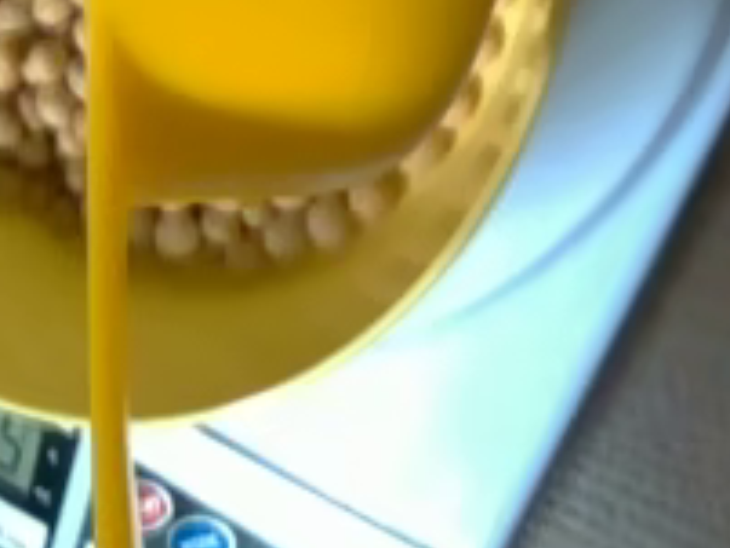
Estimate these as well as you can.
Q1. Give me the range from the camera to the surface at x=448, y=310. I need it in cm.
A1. 18.8 cm

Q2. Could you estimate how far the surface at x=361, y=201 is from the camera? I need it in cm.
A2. 17.7 cm

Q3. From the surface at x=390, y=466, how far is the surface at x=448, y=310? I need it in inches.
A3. 1.3 in

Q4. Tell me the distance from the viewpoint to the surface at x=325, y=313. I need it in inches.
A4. 6.1 in

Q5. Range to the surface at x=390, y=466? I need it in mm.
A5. 204 mm

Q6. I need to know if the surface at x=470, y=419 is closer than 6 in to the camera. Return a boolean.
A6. false

